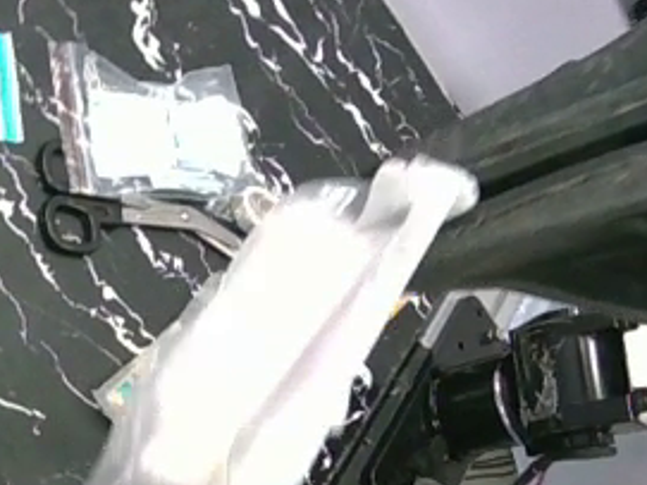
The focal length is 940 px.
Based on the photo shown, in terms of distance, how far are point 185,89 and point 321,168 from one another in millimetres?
129

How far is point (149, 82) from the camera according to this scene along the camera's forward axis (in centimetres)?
55.2

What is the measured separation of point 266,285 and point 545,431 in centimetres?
46.2

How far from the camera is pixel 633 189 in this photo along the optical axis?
13.8 centimetres

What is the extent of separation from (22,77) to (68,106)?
27 millimetres

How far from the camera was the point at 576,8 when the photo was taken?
758mm

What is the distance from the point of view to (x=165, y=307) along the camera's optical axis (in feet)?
1.671

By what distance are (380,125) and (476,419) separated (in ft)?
0.753

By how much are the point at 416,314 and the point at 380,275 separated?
55.1 cm

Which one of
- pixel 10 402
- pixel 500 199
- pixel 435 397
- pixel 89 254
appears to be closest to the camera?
pixel 500 199

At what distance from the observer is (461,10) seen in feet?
2.591

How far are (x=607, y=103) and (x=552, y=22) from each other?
659 mm

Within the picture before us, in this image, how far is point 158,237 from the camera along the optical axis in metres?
0.521

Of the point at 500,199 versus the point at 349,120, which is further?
the point at 349,120

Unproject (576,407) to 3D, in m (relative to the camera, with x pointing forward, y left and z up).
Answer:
(0.546, -0.144, -0.095)

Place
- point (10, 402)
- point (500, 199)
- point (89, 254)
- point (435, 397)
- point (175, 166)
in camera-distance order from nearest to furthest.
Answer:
point (500, 199) < point (10, 402) < point (89, 254) < point (175, 166) < point (435, 397)

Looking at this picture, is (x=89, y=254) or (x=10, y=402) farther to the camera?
(x=89, y=254)

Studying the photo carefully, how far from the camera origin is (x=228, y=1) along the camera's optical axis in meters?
0.629

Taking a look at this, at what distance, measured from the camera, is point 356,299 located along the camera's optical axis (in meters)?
0.125

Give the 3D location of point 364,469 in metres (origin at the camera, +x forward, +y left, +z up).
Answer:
(0.583, -0.026, -0.142)

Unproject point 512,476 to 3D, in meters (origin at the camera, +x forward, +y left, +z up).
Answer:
(0.678, -0.135, -0.169)

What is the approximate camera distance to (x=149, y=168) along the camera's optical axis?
0.518 meters

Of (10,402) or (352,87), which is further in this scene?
(352,87)
